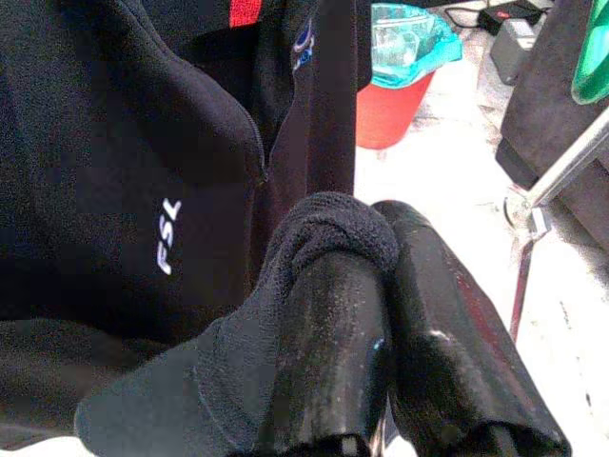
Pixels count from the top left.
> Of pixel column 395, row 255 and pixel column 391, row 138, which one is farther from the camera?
Pixel column 391, row 138.
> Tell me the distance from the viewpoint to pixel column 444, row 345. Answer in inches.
2.2 in.
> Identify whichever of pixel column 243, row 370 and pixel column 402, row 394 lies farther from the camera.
Pixel column 243, row 370.
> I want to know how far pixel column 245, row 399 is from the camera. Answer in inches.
3.7 in.
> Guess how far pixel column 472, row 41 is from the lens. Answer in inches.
48.4 in.
